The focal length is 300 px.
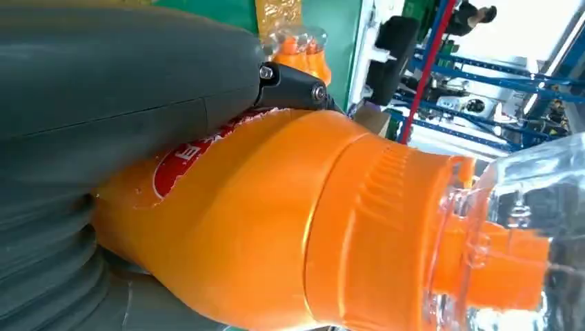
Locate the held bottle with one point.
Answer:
(263, 227)

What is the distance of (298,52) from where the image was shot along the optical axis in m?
0.49
